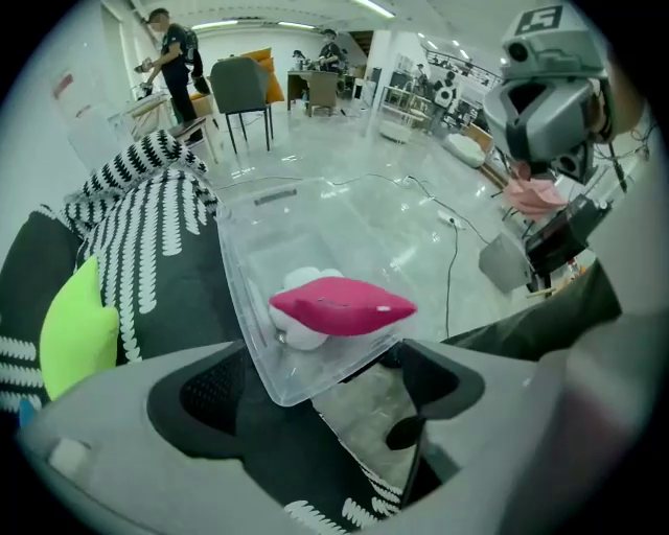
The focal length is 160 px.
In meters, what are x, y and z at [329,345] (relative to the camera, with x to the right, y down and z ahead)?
(-0.006, 0.294, 0.545)

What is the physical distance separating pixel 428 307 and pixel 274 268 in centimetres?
77.5

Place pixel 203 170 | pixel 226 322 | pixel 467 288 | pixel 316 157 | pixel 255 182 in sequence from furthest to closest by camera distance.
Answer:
pixel 316 157
pixel 255 182
pixel 467 288
pixel 203 170
pixel 226 322

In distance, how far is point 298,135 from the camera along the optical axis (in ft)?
5.043

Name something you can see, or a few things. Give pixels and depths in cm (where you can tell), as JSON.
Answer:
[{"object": "green pillow", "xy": [78, 329]}, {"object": "storage bin", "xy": [247, 260], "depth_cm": 69.5}, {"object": "pink pillow", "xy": [341, 306]}]

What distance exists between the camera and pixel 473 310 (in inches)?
28.97

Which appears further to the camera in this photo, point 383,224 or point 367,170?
point 367,170

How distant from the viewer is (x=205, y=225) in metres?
0.430

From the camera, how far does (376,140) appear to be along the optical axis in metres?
1.767

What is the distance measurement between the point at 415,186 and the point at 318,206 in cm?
111.0

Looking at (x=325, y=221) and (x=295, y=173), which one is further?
(x=295, y=173)

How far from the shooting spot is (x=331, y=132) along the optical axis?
5.598 ft

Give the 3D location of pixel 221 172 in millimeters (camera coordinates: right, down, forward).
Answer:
(-905, -763, 1038)

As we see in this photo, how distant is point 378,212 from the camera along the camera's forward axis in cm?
99.1

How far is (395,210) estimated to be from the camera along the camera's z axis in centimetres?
103.0

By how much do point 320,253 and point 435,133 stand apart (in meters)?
4.826

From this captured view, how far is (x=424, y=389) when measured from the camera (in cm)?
7.1

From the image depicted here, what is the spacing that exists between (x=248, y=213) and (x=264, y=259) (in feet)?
0.768
